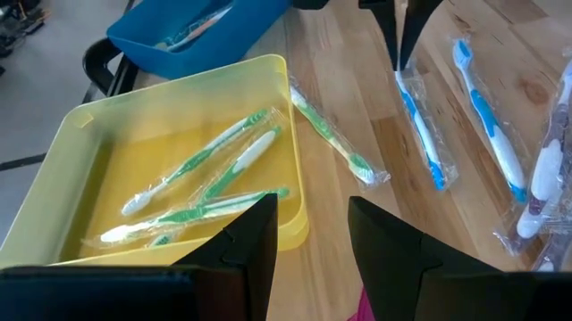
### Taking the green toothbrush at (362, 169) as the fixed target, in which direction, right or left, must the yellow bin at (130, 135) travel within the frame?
right

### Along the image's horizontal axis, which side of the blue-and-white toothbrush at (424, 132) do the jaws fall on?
left

